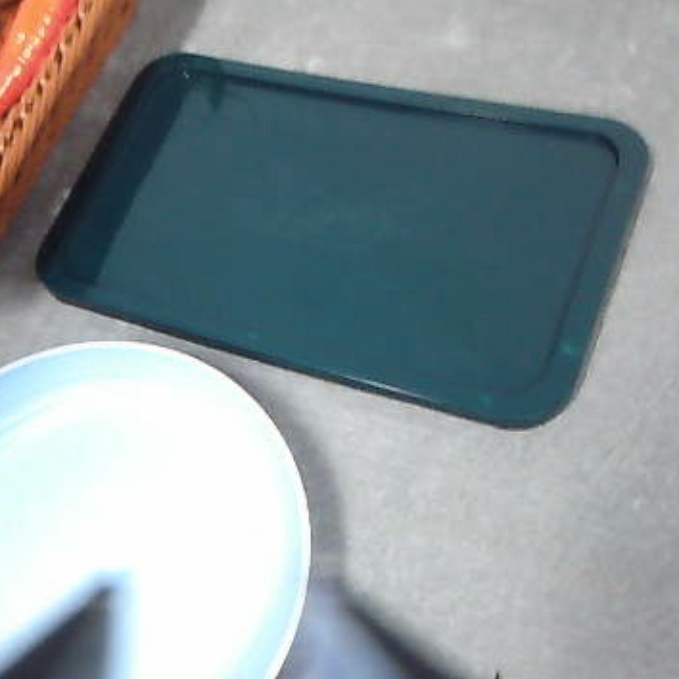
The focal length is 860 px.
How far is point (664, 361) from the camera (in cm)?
35.8
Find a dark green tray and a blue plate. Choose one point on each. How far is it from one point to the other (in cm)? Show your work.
Dark green tray: pixel (355, 227), depth ≈ 41.3 cm
Blue plate: pixel (50, 488), depth ≈ 39.5 cm
Offset across the image ≈ 18.8 cm
Depth offset = 41.3 - 39.5 = 1.8 cm
Straight-line distance = sqrt(offset across the image^2 + depth offset^2) = sqrt(18.8^2 + 1.8^2) = 18.9 cm
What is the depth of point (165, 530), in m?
0.374
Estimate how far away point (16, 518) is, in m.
0.393
